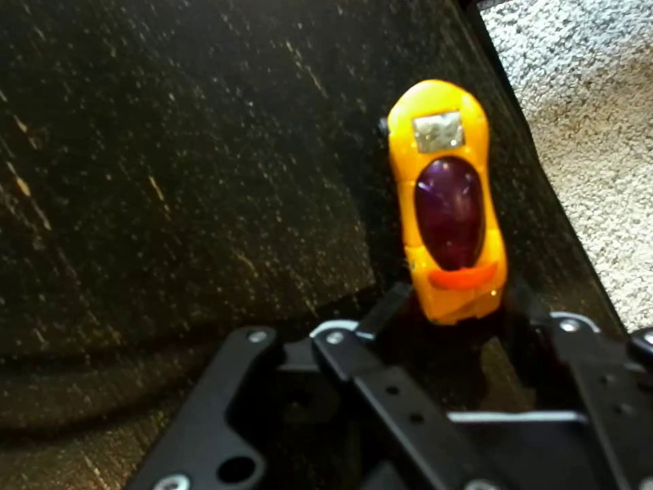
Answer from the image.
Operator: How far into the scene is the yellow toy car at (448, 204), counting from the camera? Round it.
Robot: Around 0.14 m.
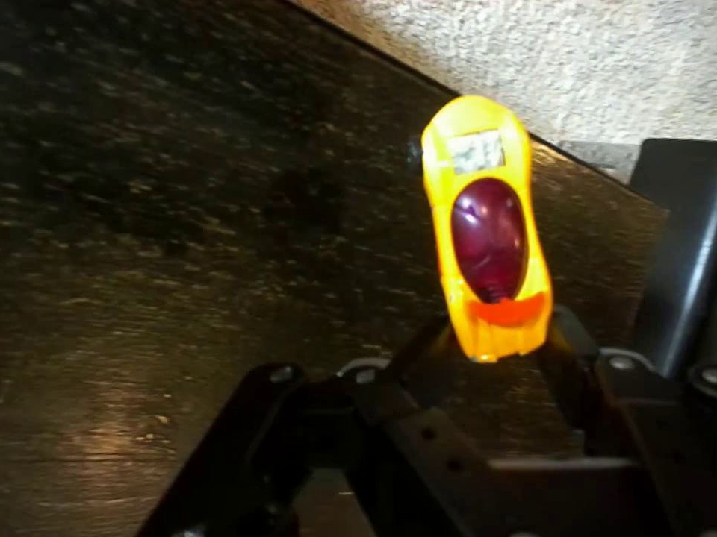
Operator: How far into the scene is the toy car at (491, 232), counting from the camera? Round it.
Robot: Around 0.14 m.
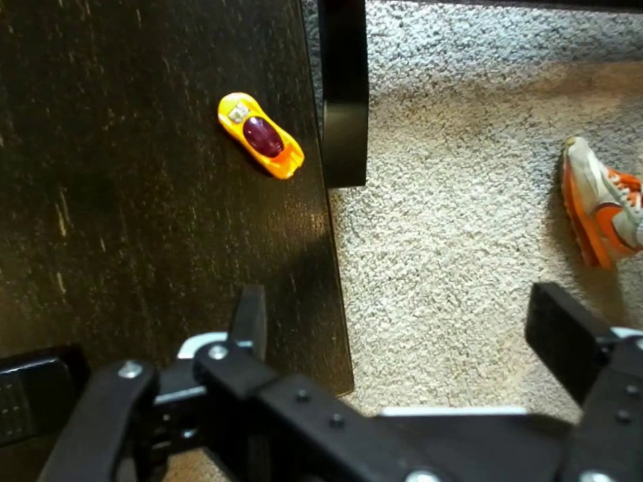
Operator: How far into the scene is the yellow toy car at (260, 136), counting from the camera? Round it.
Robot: Around 0.37 m.
